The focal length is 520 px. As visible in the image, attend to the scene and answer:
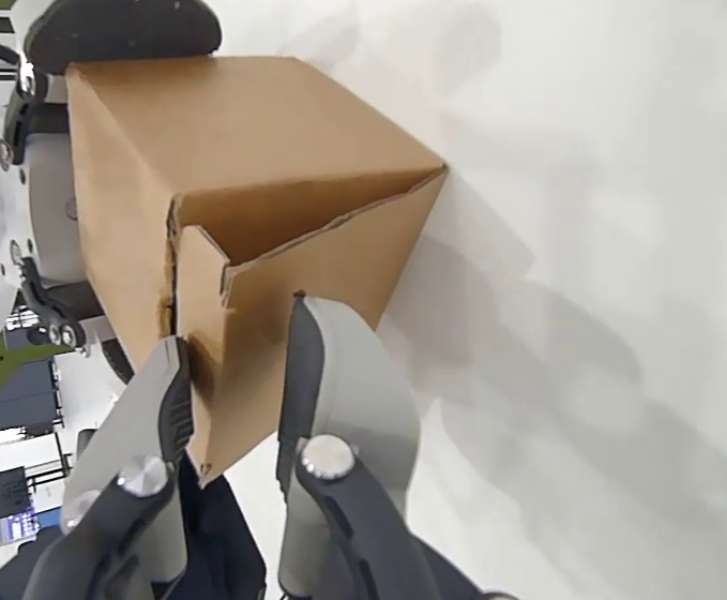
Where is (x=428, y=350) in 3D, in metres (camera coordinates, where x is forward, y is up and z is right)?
(0.162, -0.015, 0.018)

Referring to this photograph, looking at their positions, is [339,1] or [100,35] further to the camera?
[339,1]

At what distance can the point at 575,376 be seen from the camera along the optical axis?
124 millimetres

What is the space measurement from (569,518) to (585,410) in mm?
30

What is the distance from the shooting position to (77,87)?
132 millimetres

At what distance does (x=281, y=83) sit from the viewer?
0.158m

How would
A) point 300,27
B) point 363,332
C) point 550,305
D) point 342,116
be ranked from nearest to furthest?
point 363,332
point 550,305
point 342,116
point 300,27

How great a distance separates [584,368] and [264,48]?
0.164 metres

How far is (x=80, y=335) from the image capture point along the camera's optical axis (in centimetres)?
17.5

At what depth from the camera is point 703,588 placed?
0.356 feet

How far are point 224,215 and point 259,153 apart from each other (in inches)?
0.82

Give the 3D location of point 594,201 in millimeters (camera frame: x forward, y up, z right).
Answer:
(115, 20, 46)

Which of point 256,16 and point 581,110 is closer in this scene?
point 581,110

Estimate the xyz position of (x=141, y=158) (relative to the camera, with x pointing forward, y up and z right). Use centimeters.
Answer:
(10.8, 3.2, -5.0)

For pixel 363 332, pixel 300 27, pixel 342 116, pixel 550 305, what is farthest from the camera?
pixel 300 27

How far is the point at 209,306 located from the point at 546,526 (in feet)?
0.341

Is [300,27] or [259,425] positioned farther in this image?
[300,27]

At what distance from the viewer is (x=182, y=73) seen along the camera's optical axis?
0.480ft

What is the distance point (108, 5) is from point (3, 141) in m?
0.076

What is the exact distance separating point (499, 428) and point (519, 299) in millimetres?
37

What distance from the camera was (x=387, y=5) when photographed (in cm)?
14.8

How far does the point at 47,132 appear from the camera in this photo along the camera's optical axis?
0.523ft

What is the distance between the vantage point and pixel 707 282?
0.101 meters
